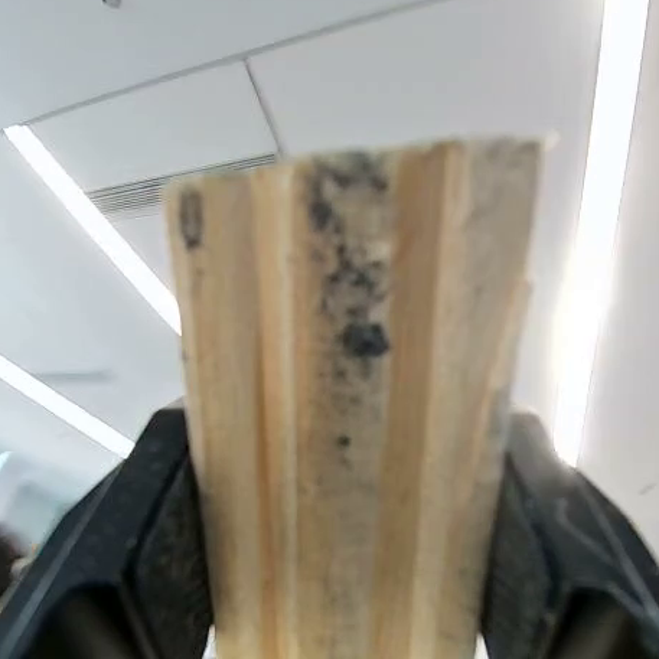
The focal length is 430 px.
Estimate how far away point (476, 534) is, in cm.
6.7
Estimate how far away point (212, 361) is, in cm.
6.4
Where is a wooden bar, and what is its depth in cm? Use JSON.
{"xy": [351, 287], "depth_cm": 5.8}
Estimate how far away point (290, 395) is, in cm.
6.2
